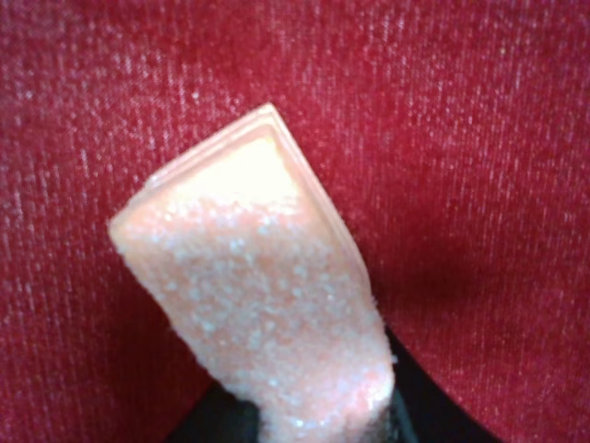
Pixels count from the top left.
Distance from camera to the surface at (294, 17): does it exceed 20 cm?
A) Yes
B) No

B)

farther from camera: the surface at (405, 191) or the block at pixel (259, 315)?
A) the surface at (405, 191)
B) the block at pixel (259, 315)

A)

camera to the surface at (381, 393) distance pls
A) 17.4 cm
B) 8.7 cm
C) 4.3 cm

B)

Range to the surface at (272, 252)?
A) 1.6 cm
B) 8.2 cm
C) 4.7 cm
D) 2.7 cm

B)

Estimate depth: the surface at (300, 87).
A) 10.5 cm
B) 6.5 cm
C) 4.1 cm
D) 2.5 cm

A)

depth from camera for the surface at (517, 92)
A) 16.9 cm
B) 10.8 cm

B)

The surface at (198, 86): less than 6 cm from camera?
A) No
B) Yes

A)

